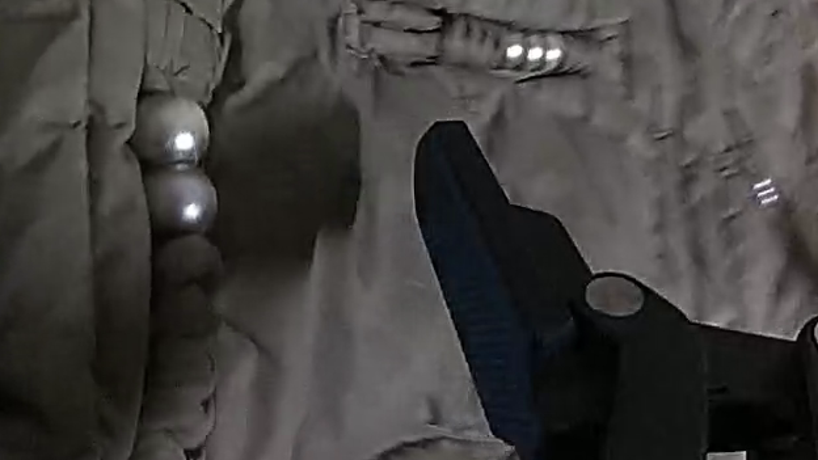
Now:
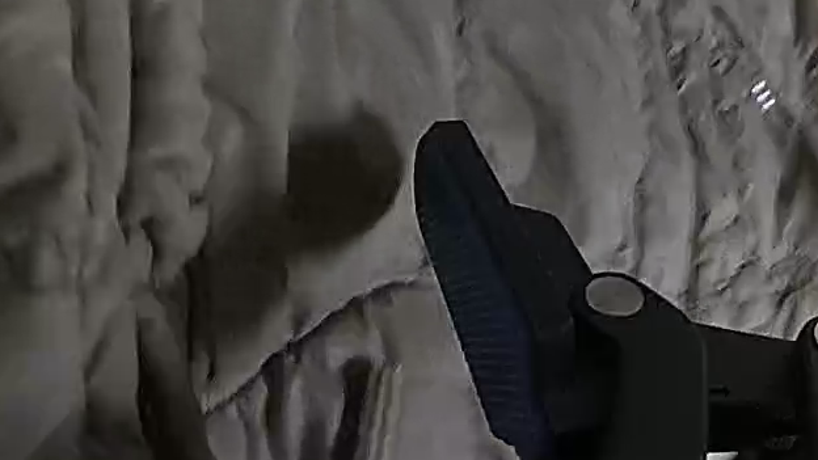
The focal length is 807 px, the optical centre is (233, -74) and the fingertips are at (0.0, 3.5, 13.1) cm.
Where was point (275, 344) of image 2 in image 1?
out of view
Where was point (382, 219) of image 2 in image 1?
[396, 380]
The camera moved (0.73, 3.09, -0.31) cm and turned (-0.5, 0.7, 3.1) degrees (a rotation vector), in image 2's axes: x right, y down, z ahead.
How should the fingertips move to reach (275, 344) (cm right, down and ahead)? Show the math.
Match in image 1: out of view, so can't triangulate
Estimated depth ≈ 10.6 cm
Right of the camera ≈ 0.6 cm
Down from the camera ≈ 6.1 cm
Offset = (right, down, depth) - fingertips = (0.6, 6.1, 10.6) - (0.0, 3.5, 13.1) = (0.6, 2.6, -2.5) cm
Between the fingers? no
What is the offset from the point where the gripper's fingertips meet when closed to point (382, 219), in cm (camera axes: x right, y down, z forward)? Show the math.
Match in image 1: (396, 380)
Lens distortion: too large to triangulate
Estimated depth ≈ 12.6 cm
Right of the camera ≈ 2.5 cm
Down from the camera ≈ 4.9 cm
Offset = (right, down, depth) - fingertips = (2.5, 4.9, 12.6) - (0.0, 3.5, 13.1) = (2.5, 1.4, -0.5) cm
Between the fingers? maybe
